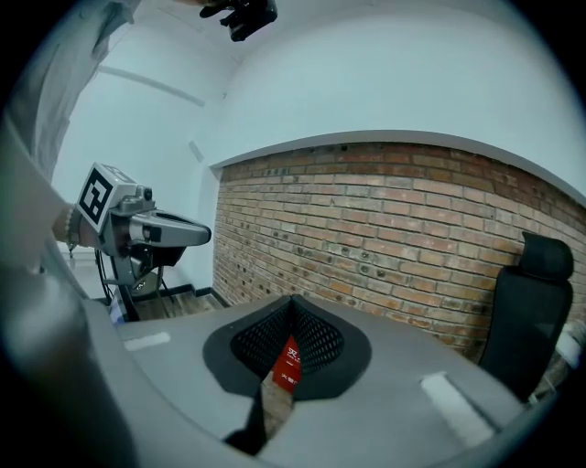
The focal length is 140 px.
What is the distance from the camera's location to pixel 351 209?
628mm

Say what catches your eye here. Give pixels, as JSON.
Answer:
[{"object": "red box", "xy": [289, 363]}]

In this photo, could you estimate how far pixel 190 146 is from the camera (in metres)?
1.078

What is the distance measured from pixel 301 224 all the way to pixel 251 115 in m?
0.915

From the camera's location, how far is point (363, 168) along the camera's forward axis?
0.593 m

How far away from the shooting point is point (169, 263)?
0.183 m

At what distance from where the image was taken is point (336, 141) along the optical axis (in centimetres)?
58.9

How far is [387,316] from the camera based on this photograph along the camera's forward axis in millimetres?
508

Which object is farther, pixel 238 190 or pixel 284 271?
pixel 238 190

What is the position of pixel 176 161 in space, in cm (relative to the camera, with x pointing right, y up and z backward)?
(-112.7, 65.4, -101.6)

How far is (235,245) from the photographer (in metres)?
1.143

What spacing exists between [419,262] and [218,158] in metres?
1.552

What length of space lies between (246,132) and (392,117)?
0.915 m

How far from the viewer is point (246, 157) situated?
3.191 feet

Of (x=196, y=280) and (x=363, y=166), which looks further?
(x=196, y=280)

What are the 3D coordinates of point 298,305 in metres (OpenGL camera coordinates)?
(0.004, -0.057, -0.095)

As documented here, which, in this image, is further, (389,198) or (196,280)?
(196,280)

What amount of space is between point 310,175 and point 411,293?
774 mm
